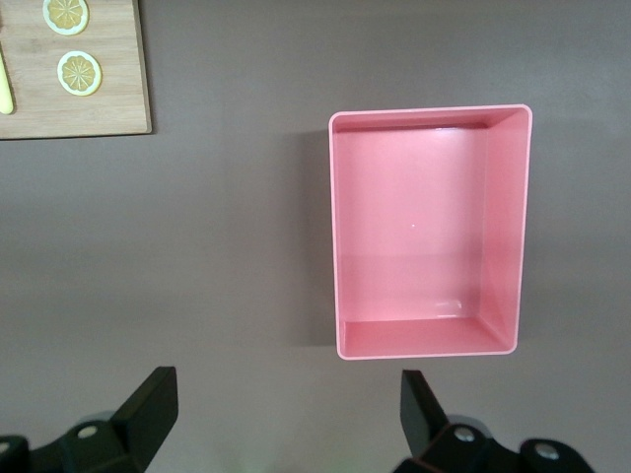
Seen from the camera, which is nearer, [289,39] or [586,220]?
[289,39]

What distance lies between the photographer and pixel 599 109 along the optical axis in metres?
0.537

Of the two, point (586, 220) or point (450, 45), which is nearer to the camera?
point (450, 45)

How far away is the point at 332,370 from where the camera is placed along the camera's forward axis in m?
0.625

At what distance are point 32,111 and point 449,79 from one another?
1.946 feet

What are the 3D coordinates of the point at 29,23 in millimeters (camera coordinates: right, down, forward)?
(-391, -292, 514)

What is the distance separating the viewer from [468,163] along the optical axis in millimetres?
554

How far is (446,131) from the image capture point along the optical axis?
21.46 inches

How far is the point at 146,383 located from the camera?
13.3 centimetres

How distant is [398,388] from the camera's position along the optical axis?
630 millimetres

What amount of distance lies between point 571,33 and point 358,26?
0.292 m

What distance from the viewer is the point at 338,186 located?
1.846ft

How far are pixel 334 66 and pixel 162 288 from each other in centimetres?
42.4

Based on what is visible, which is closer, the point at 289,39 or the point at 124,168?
the point at 289,39

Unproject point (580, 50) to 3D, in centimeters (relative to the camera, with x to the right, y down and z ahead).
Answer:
(36.2, -25.9, 52.2)

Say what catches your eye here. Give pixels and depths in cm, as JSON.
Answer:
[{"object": "bin", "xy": [503, 227], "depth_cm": 52.0}]

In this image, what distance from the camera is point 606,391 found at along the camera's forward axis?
623mm

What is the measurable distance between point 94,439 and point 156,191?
0.519 meters
